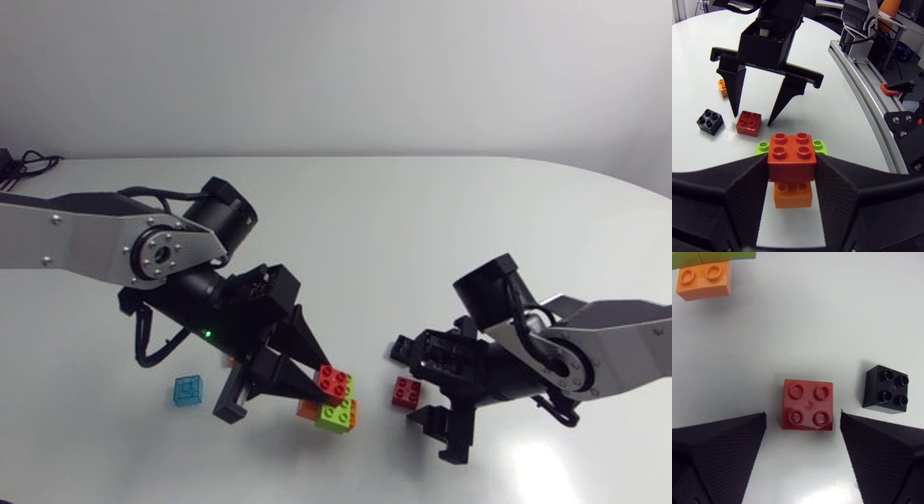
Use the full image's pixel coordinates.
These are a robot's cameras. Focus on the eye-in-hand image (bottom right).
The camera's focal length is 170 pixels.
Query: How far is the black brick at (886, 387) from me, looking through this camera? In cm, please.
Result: 11.6
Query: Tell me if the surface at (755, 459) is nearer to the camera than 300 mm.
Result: yes
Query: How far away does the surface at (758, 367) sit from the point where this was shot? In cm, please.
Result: 12.6
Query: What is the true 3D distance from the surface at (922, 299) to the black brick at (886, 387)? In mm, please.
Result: 179
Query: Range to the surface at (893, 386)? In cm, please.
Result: 11.6
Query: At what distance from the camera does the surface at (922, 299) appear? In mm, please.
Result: 180
